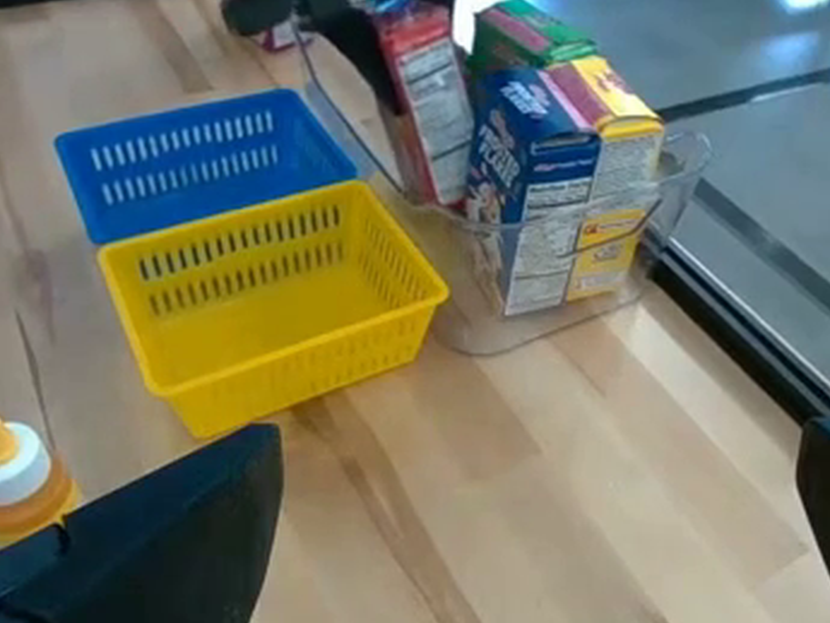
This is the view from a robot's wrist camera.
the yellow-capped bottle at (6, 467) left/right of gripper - Left.
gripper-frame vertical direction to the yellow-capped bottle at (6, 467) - Down.
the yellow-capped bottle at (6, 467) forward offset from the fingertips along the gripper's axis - 5.5 inches.
